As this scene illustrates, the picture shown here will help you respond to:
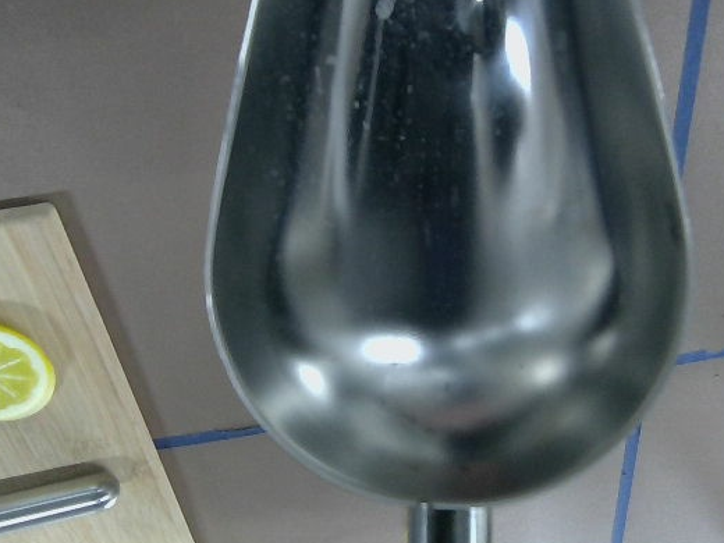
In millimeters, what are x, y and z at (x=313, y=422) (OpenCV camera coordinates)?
(-10, 31, 132)

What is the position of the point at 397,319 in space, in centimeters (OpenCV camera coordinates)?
(0.8, 1.1, 14.2)

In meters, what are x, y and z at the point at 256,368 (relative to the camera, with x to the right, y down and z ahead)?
(-0.022, 0.020, 0.134)

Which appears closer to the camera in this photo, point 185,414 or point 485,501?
point 485,501

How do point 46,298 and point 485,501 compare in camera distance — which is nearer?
point 485,501

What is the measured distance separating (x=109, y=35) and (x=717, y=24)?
0.30m

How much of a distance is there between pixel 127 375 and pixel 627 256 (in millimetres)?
338

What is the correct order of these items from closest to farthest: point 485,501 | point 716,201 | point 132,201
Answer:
point 485,501
point 132,201
point 716,201

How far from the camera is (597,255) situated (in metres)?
0.14

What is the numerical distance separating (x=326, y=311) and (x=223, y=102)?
21.0 cm

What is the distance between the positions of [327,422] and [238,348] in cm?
2.4

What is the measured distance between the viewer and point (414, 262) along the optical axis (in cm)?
14.2

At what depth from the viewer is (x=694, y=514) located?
542 mm

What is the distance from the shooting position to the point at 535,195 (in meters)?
0.14

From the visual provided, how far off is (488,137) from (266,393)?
0.240 feet

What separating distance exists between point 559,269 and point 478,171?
0.03 m

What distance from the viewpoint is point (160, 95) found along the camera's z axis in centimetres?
31.3

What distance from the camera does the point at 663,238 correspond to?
0.14 meters

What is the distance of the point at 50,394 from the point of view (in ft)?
1.21

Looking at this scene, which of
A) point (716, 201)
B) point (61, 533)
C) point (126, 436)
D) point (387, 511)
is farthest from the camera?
point (387, 511)

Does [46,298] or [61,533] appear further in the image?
[61,533]

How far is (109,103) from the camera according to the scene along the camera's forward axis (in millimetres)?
313

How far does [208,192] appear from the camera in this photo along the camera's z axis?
343 millimetres
